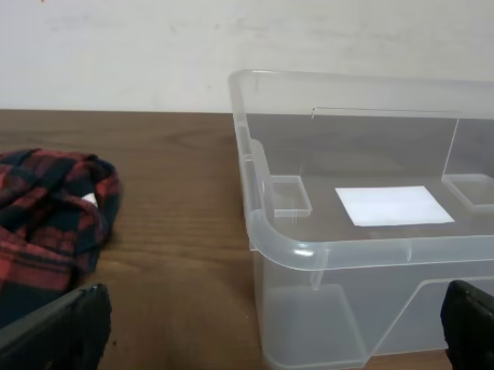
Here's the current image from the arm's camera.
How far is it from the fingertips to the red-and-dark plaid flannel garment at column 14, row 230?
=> The gap is 27.4 centimetres.
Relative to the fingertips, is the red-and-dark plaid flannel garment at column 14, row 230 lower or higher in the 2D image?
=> In the 2D image, the red-and-dark plaid flannel garment at column 14, row 230 appears higher than the fingertips.
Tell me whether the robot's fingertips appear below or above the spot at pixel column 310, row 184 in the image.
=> In the image, the robot's fingertips are below the spot at pixel column 310, row 184.
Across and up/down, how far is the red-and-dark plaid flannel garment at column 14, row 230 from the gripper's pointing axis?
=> Move 20.4 centimetres left and 8.9 centimetres down.
